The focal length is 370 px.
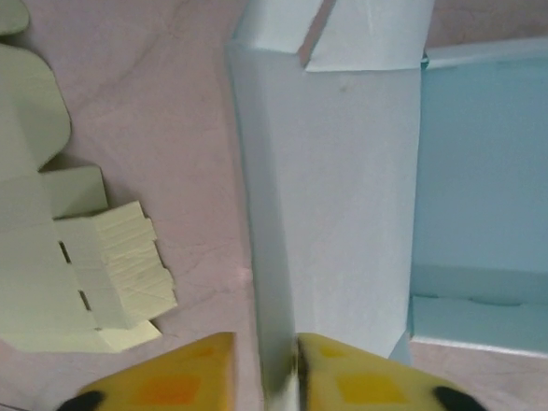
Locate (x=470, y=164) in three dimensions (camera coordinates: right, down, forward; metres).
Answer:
(0.111, -0.023, 0.212)

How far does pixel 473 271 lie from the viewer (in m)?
0.229

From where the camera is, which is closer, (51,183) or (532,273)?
(532,273)

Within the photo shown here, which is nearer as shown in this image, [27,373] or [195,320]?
[195,320]

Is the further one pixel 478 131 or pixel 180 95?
pixel 180 95

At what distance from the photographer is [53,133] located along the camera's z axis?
28.2cm

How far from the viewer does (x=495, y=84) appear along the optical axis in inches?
7.74

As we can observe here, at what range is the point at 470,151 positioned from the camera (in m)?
0.210

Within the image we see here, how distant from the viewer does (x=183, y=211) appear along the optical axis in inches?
11.03

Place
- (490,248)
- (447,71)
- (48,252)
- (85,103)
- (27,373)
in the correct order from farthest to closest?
(27,373), (48,252), (85,103), (490,248), (447,71)

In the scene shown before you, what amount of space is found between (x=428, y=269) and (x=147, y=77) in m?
0.229

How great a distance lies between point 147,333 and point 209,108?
208 millimetres

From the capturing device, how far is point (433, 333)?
228 millimetres

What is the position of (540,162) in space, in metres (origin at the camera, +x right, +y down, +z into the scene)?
(0.143, -0.023, 0.202)

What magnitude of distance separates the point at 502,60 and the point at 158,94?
20.8cm

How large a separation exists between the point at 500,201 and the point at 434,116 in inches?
2.45

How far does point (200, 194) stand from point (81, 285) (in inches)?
5.15

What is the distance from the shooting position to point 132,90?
0.854ft

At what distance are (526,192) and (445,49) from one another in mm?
91

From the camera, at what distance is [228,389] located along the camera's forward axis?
68 millimetres

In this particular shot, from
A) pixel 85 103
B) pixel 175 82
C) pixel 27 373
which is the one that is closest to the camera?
pixel 175 82

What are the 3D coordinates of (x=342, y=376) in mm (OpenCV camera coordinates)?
(13, 33, 70)

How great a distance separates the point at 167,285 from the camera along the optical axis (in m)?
0.303
